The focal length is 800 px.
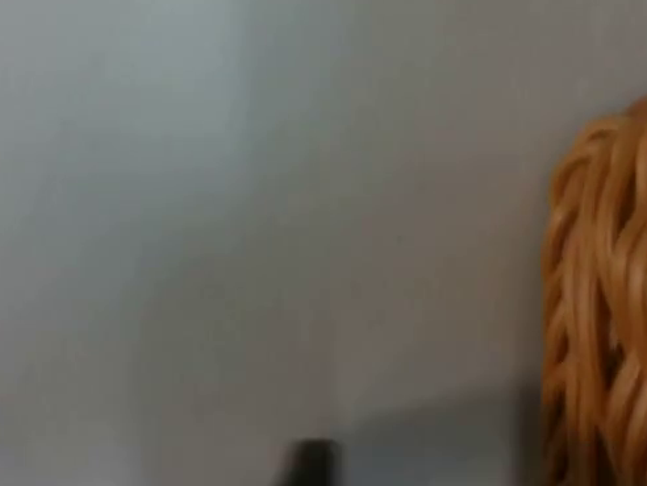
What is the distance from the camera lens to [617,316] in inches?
4.18

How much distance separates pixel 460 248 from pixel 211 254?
0.143ft

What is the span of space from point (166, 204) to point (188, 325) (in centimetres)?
1.9

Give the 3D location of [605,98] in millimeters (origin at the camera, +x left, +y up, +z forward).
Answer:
(-48, 25, 141)

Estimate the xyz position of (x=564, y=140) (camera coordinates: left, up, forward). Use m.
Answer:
(-0.041, 0.017, 0.140)

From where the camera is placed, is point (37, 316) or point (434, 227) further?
point (434, 227)

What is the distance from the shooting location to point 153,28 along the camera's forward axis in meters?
0.109

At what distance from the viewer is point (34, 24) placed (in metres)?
0.103

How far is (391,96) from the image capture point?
0.415 feet

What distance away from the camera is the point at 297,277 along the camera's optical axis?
12.5 cm

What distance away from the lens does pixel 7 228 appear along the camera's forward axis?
10.6cm

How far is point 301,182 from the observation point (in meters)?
0.123

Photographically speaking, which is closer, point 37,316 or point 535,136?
point 37,316

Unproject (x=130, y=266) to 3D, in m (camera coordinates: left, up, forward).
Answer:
(0.027, -0.003, 0.113)

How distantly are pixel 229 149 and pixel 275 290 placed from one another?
23mm

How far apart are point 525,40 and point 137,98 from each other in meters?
0.064

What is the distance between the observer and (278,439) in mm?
129

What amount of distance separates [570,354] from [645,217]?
0.023 meters

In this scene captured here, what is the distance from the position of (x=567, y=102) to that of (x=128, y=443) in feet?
0.297

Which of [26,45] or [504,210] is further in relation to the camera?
[504,210]

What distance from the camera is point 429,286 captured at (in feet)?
0.445
